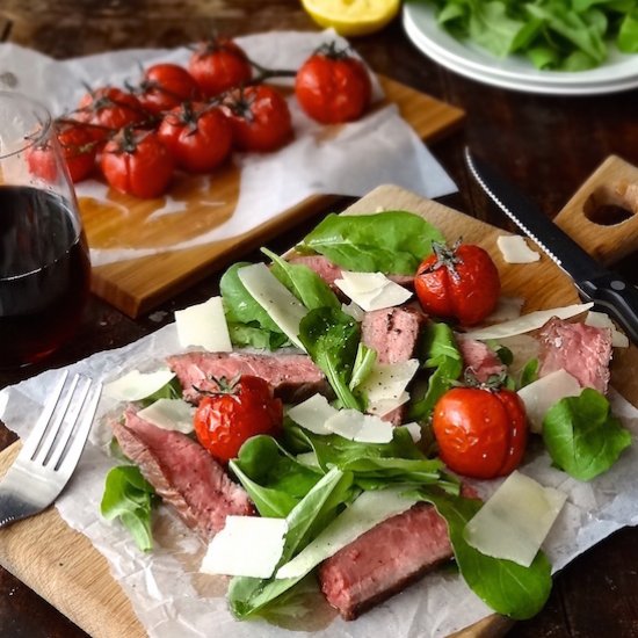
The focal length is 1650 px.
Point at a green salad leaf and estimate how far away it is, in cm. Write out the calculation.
Location: (377, 459)
Edge pixels: (290, 434), (457, 480)
Apparent size = √((457 − 290)² + (480 − 434)²) = 173 px
Real size ≈ 6.8 cm
Distance = focal length × real size ÷ apparent size = 1650 × 6.8 ÷ 173 = 64.9 cm
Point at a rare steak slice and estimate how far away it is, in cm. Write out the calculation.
Location: (262, 365)
Edge pixels: (168, 364), (325, 377)
Apparent size = √((325 − 168)² + (377 − 364)²) = 158 px
Real size ≈ 6.7 cm
Distance = focal length × real size ÷ apparent size = 1650 × 6.7 ÷ 158 = 70.0 cm
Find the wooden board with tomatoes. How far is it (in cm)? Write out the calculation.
Location: (194, 166)
Edge pixels: (82, 218), (389, 79)
Apparent size = √((389 − 82)² + (218 − 79)²) = 337 px
Real size ≈ 17.7 cm
Distance = focal length × real size ÷ apparent size = 1650 × 17.7 ÷ 337 = 86.7 cm
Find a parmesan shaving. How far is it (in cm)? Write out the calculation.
Location: (527, 323)
Edge pixels: (465, 334), (593, 304)
Apparent size = √((593 − 465)² + (334 − 304)²) = 131 px
Real size ≈ 5.8 cm
Distance = focal length × real size ÷ apparent size = 1650 × 5.8 ÷ 131 = 73.1 cm
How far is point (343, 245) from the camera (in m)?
0.767
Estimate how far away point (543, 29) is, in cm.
94.8
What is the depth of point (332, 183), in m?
0.863
